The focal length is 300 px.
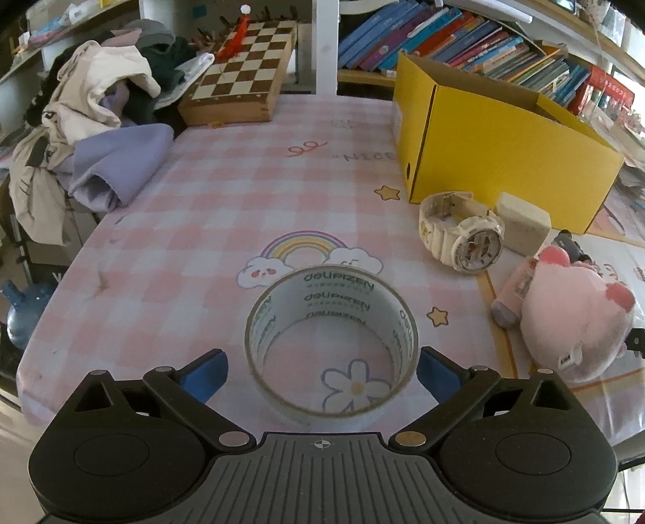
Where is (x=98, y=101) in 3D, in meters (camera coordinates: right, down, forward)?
(-0.293, -0.230, 0.258)

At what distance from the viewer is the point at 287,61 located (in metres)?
0.417

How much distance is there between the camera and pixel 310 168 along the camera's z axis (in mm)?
307

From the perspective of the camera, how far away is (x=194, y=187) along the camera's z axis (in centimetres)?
28.5

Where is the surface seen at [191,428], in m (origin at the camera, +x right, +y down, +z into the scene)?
(-0.033, 0.037, 0.063)

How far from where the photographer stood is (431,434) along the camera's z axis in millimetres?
61

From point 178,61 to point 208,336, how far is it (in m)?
0.519

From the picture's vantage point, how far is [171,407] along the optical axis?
0.069m

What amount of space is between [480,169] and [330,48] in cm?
39.3

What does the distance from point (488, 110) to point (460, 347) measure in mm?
185

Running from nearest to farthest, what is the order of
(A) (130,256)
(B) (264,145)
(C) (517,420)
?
(C) (517,420), (A) (130,256), (B) (264,145)

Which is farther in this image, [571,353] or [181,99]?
[181,99]

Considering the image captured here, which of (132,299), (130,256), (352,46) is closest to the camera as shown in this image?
(132,299)

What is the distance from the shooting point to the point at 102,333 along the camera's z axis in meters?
0.172

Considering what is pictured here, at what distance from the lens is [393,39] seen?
0.460m

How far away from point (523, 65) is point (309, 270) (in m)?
0.715

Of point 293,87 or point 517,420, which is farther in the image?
point 293,87

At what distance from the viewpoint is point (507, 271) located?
0.718 ft

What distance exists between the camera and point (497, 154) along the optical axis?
0.215 meters

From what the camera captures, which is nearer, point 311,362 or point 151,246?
point 311,362

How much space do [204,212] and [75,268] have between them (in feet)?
0.459

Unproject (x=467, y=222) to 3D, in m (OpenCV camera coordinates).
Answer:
(0.100, -0.039, 0.190)

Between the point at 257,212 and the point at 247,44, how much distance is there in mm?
393
